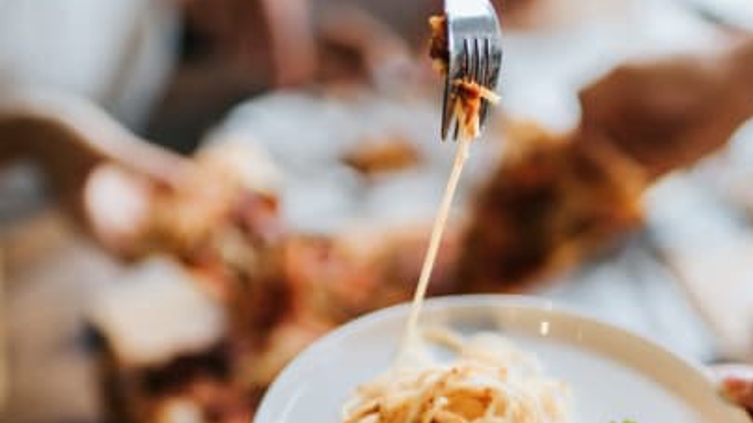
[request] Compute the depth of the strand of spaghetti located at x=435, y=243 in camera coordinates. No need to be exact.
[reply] Approximately 61 centimeters.
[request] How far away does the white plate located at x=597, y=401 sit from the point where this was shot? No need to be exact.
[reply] Approximately 68 centimeters.
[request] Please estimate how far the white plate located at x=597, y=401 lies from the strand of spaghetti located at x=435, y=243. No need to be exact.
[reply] Approximately 11 centimeters.
